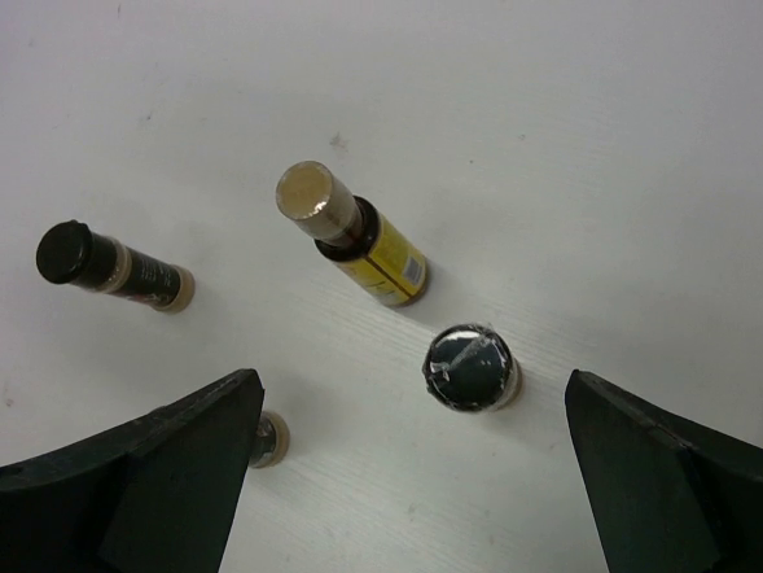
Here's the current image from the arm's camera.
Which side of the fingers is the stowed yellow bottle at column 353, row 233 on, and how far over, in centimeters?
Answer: Something like 2.9 cm to the left.
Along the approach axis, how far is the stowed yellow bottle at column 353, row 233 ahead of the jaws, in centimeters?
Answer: About 10.9 cm along the axis.
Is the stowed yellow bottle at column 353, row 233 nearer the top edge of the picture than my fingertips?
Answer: Yes.
